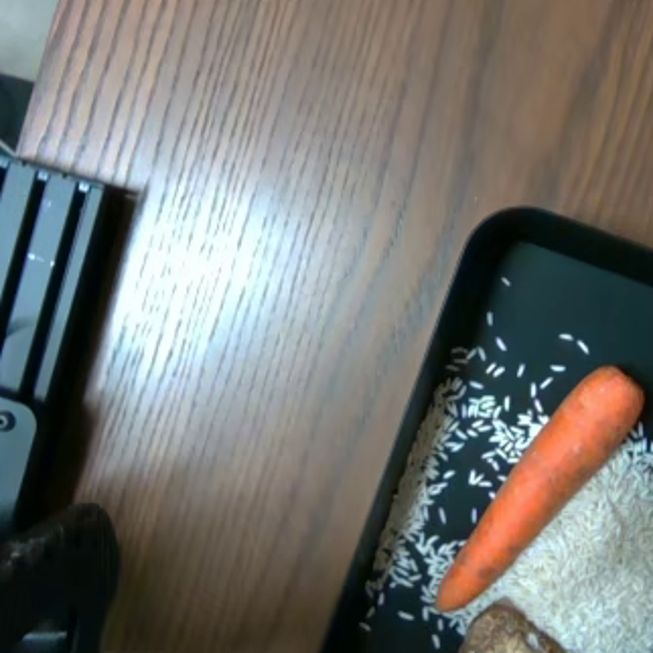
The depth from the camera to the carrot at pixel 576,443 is 28.1 cm.
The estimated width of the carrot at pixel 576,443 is 2.6 cm.
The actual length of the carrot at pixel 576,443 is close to 13.6 cm.
